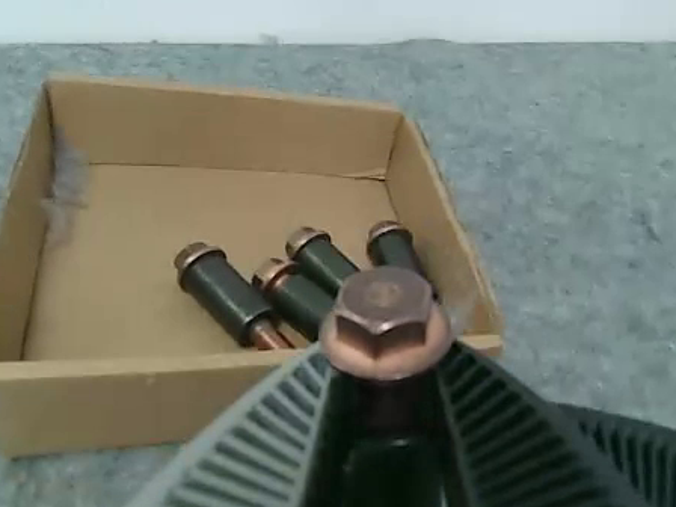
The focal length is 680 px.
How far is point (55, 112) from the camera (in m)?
0.346
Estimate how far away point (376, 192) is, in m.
0.431
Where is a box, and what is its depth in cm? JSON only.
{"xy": [61, 310], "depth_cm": 31.5}
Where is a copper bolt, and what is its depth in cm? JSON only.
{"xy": [385, 332], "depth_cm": 11.2}
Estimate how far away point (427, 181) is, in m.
0.374
